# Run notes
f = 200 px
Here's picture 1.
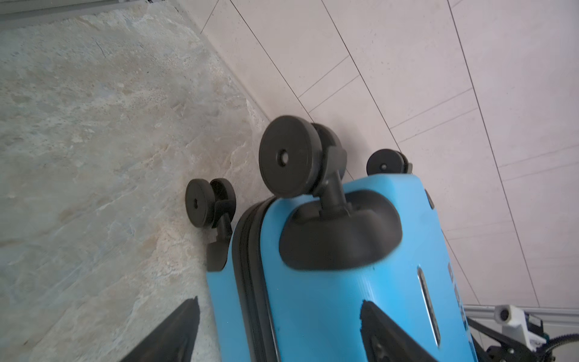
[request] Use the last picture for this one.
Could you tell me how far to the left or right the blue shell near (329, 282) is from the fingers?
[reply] 3.3 centimetres to the right.
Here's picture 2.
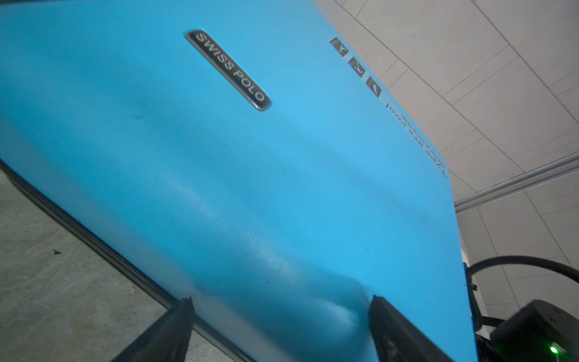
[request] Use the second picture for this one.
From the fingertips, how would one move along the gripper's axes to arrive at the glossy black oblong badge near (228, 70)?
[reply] 2.9 centimetres to the left, 9.3 centimetres up, 7.4 centimetres forward.
